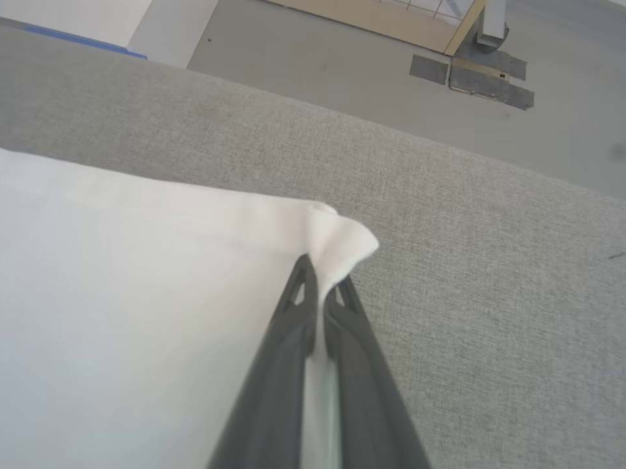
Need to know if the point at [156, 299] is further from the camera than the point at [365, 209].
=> No.
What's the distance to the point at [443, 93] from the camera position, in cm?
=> About 60.7 centimeters.
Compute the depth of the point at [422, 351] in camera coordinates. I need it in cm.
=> About 14.7 centimeters.
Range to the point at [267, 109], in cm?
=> About 18.8 centimeters.
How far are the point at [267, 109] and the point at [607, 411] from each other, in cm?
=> About 23.2 centimeters.
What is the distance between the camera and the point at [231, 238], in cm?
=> About 15.2 centimeters.
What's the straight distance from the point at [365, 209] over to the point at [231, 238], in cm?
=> About 6.9 centimeters.
